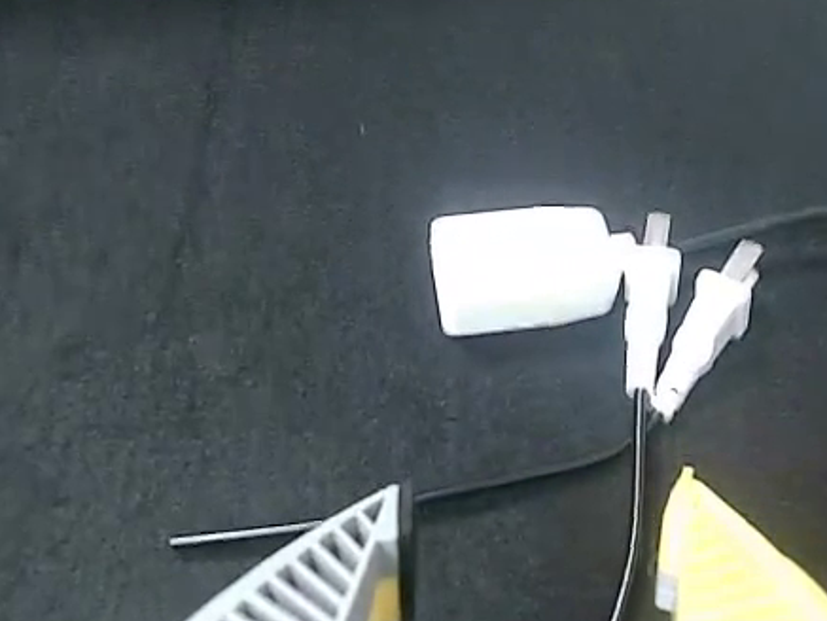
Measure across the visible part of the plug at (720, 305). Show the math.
True span: about 4.7 cm
Edges: (683, 404), (745, 241)
Span in pixels = sqrt((745 - 683)^2 + (404 - 241)^2) = 174 px
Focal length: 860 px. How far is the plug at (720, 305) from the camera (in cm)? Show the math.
Distance = focal length * true span / span in pixels = 860 * 4.7 / 174 = 23.2 cm
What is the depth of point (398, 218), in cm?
26.3
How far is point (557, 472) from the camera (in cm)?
21.6
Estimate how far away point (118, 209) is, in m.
0.27
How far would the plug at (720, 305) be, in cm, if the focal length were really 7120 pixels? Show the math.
Distance = focal length * true span / span in pixels = 7120 * 4.7 / 174 = 192.3 cm
